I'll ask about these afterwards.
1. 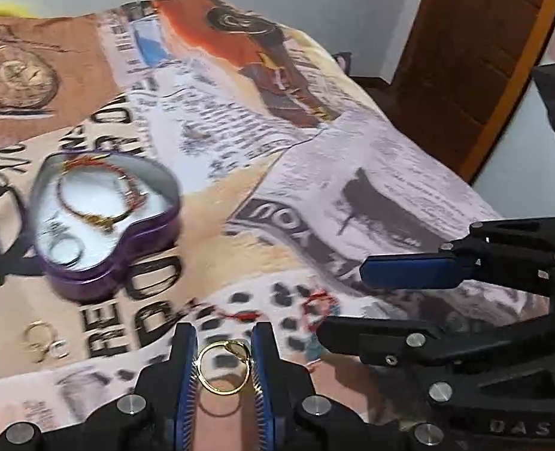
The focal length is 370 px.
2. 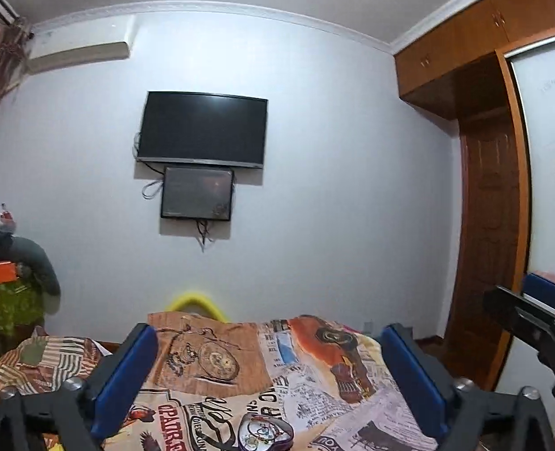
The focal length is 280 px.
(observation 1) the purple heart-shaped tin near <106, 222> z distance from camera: 20 cm
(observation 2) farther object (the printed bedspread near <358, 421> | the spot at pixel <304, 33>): the spot at pixel <304, 33>
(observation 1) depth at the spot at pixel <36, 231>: 19 cm
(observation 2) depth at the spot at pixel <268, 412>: 46 cm
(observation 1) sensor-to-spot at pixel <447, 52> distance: 174 cm
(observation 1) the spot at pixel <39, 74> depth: 42 cm
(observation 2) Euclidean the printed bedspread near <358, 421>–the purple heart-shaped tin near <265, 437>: 18 cm
